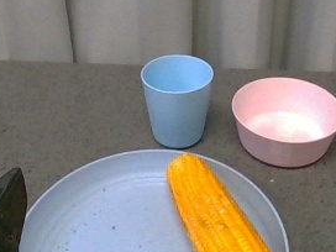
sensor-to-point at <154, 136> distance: 573 mm.
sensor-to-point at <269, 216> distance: 434 mm.
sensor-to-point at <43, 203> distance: 453 mm.
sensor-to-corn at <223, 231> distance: 394 mm.
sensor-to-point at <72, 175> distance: 476 mm.
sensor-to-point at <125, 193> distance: 491 mm.
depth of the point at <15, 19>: 669 mm.
